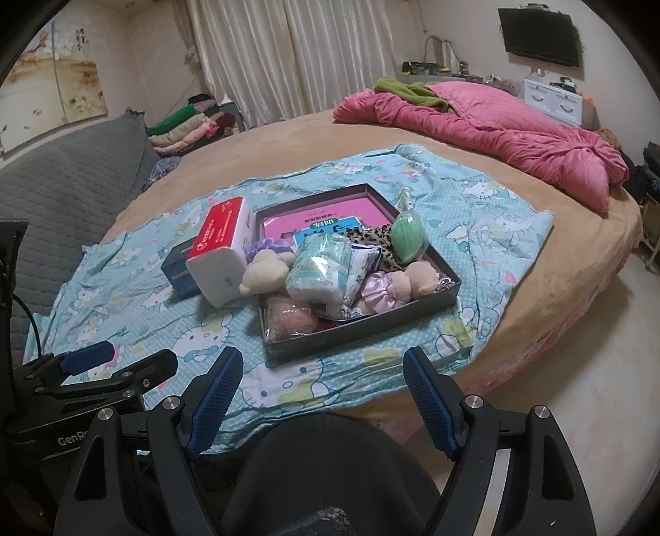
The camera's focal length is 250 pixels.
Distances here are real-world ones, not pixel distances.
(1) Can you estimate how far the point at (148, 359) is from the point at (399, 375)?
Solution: ~23 centimeters
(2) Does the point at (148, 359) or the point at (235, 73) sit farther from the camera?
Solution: The point at (235, 73) is the more distant one.
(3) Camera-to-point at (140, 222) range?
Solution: It's about 71 centimeters away.
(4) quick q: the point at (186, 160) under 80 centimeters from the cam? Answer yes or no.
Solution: No.
